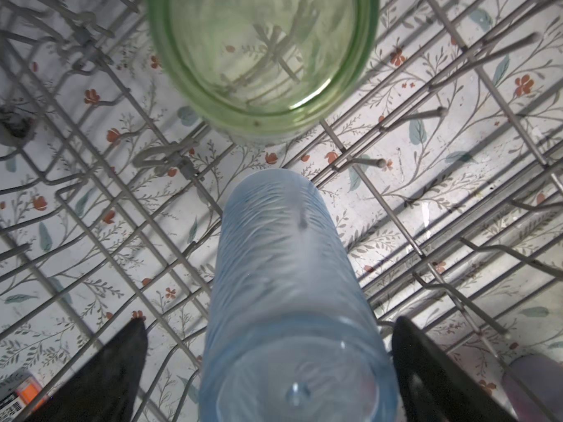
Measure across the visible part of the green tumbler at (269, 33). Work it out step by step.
True span ≈ 6.1 cm
Opposite edges: (150, 33), (375, 33)
Span in the image = 375 - 150 = 225 px
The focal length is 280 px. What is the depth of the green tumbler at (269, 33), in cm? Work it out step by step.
Depth = focal length × true span / span in the image = 280 × 6.1 / 225 = 7.6 cm
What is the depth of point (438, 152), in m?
0.25
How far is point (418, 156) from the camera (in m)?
0.25
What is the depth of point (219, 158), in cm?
26.1
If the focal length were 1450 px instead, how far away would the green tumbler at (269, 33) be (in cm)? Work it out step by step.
Depth = focal length × true span / span in the image = 1450 × 6.1 / 225 = 39.3 cm
